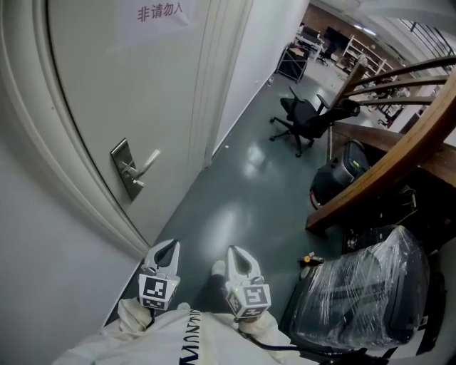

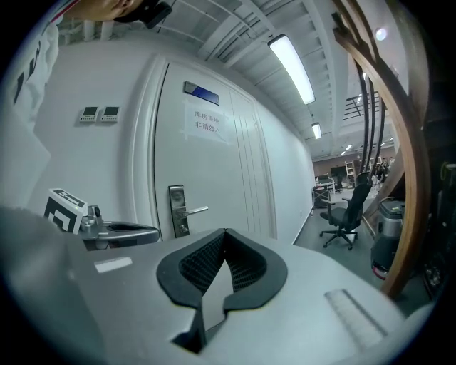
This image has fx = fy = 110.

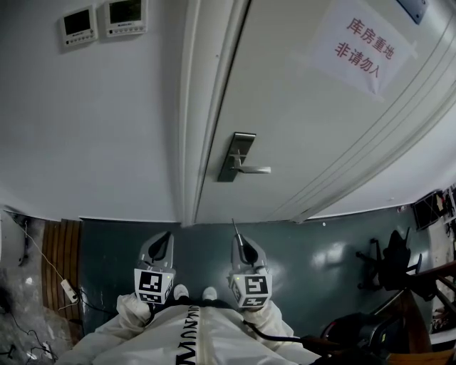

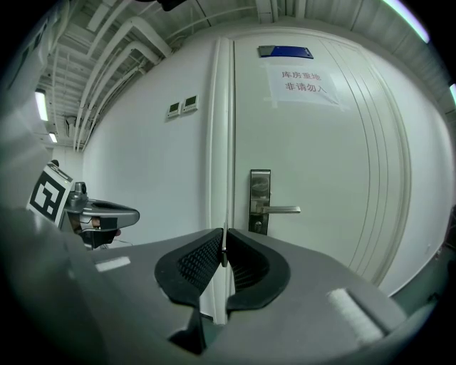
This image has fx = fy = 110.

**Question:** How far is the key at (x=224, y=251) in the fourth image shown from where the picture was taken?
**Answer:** 9.8 centimetres

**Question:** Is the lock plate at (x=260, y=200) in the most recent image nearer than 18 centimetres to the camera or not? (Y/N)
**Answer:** N

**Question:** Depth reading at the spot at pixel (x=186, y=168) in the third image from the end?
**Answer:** 50.4 centimetres

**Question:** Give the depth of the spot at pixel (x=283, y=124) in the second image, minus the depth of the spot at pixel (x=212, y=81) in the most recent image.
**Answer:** 133.1 centimetres

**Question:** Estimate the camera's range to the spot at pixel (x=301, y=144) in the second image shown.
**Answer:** 262.0 centimetres

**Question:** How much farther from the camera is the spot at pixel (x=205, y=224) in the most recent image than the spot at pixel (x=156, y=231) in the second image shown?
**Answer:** 27.1 centimetres

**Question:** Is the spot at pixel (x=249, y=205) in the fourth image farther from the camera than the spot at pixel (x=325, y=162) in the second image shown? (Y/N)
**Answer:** N

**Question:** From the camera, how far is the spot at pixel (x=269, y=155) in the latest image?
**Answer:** 34.9 centimetres

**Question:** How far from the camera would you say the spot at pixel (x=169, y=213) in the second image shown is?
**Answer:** 42.6 centimetres

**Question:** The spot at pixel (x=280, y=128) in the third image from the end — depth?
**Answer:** 153.6 centimetres

